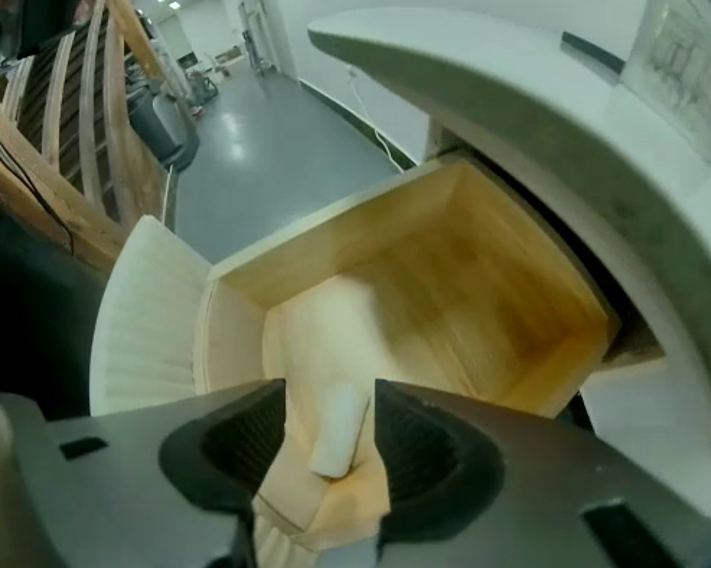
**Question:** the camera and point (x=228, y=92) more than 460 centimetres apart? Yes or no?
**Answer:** no

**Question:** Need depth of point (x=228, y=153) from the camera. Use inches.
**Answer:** It's 51.0 inches away.

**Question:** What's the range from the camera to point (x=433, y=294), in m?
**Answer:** Roughly 0.250 metres.

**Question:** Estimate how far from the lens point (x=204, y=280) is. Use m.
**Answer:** 0.162 metres, roughly.

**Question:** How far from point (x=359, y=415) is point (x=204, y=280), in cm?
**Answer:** Somewhere around 19.1 centimetres.

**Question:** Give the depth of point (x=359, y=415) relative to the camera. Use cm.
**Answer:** About 19.4 centimetres from the camera.

